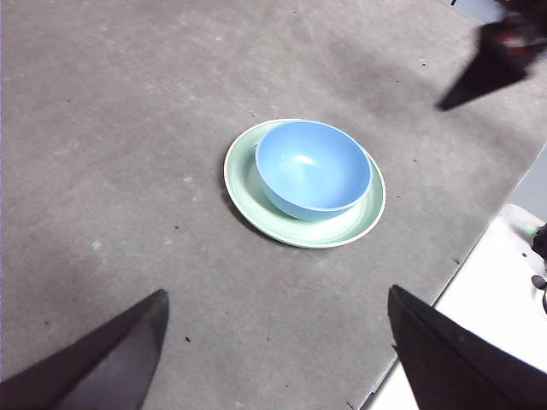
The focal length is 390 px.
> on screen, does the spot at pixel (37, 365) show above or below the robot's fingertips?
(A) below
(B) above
(A) below
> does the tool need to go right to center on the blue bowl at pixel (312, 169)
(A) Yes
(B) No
(A) Yes
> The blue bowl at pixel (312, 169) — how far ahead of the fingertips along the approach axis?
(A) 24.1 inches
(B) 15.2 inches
(B) 15.2 inches
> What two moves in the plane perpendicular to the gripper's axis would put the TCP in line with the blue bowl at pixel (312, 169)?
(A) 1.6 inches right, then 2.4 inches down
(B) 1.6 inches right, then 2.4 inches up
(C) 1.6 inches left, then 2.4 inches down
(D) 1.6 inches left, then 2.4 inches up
(A) 1.6 inches right, then 2.4 inches down
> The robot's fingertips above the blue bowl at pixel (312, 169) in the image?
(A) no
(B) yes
(A) no
